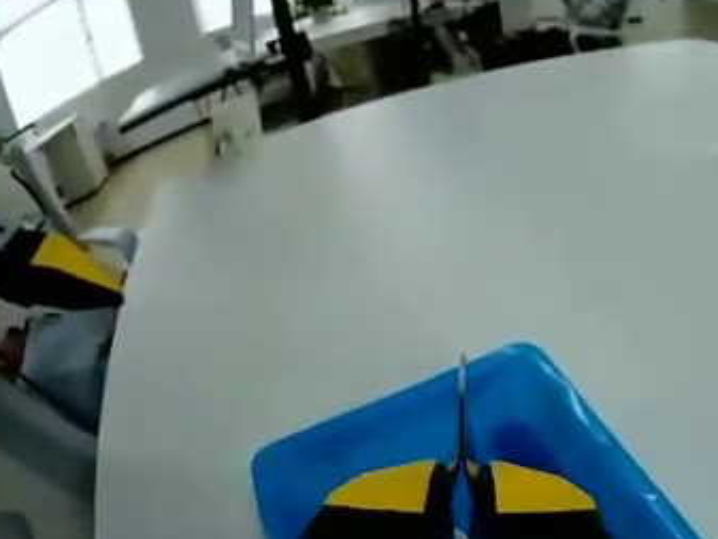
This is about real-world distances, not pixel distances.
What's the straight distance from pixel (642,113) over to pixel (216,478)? approx. 55.6 cm
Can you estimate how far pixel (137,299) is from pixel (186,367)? approx. 13.1 cm
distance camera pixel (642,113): approx. 43.6 cm
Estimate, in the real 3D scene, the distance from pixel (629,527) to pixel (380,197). approx. 34.5 cm
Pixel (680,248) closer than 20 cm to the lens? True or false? false
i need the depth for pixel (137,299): approx. 38.6 cm
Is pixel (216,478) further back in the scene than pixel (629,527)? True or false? true
